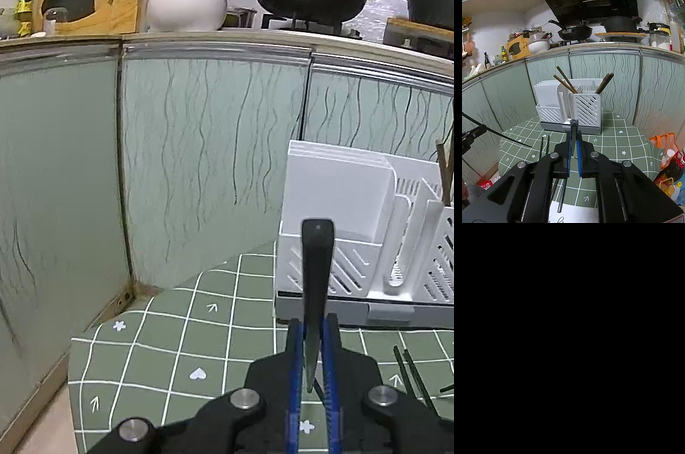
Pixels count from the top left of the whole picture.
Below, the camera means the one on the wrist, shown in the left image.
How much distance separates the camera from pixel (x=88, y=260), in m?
I'd say 0.84 meters.

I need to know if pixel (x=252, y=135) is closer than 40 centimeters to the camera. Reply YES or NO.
NO

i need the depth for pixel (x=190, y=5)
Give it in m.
Approximately 0.66 meters.

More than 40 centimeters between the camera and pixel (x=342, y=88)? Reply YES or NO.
YES

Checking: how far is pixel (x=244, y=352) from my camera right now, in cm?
34 centimeters, roughly.

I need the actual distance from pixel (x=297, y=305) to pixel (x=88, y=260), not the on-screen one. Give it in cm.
Somewhere around 64 centimeters.

